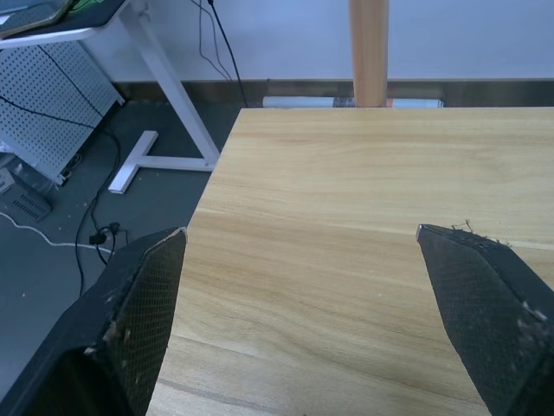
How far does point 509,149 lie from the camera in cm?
20.4

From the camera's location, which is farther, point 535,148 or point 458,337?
point 535,148

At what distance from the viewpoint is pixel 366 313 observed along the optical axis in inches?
6.73

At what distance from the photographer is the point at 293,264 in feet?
0.645

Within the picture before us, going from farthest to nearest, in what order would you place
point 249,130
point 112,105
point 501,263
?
point 112,105 > point 249,130 > point 501,263

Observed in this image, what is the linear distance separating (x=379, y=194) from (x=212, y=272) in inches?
4.44

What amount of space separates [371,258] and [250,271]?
70 mm

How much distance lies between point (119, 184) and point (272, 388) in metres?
1.227

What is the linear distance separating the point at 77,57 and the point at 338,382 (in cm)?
153.5

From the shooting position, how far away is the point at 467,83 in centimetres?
99.1

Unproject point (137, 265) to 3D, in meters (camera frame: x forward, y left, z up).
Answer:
(0.071, 0.029, -0.013)

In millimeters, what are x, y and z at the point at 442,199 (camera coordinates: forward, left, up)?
(197, -97, 4)

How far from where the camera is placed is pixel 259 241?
0.211 metres

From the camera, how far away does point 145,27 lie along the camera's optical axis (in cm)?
77.1

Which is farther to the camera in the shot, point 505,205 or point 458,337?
point 505,205

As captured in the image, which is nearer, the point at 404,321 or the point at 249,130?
the point at 404,321

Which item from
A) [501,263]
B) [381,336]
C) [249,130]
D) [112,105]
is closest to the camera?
[501,263]

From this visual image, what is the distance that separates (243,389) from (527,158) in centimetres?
20.5

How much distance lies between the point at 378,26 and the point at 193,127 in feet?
2.780

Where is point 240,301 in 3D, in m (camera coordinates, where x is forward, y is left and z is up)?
(0.191, 0.020, -0.054)

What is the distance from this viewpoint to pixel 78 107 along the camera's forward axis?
52.74 inches

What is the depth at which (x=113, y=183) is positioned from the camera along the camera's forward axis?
4.093 feet

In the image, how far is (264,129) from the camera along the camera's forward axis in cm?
26.9
